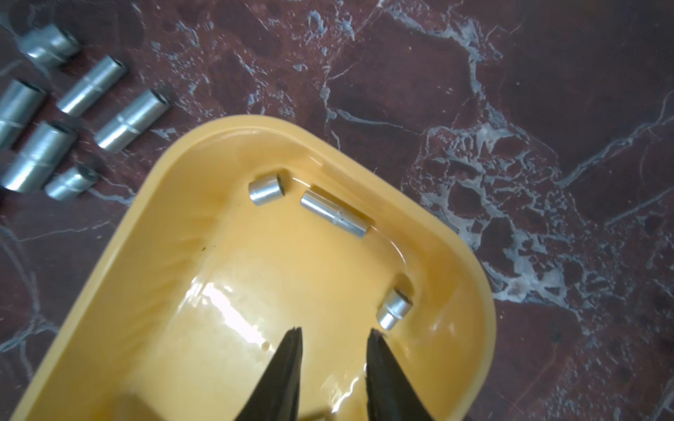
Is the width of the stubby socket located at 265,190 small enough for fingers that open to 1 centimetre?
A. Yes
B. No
B.
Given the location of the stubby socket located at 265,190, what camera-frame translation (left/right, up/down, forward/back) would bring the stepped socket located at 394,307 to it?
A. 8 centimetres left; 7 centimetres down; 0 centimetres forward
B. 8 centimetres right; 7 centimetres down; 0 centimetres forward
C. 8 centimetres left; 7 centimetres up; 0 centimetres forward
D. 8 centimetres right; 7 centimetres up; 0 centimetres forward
C.
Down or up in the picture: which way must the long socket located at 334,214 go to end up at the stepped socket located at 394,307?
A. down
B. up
A.
